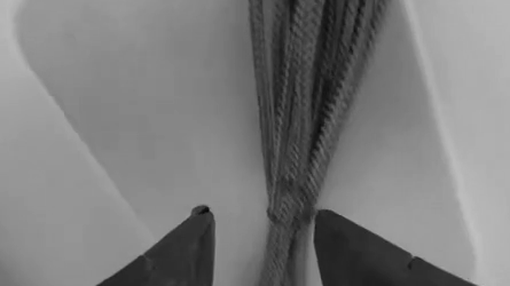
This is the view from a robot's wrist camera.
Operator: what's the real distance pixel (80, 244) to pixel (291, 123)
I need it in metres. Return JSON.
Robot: {"answer_m": 0.101}
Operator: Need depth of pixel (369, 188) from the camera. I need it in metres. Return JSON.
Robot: {"answer_m": 0.135}
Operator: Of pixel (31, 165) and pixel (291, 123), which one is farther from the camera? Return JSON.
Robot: {"answer": "pixel (31, 165)"}
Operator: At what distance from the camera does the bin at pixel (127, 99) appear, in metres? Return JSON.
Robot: {"answer_m": 0.120}
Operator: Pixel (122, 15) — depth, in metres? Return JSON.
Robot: {"answer_m": 0.109}
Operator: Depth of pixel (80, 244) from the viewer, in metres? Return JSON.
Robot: {"answer_m": 0.146}
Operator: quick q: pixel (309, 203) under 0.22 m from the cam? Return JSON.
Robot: {"answer": true}
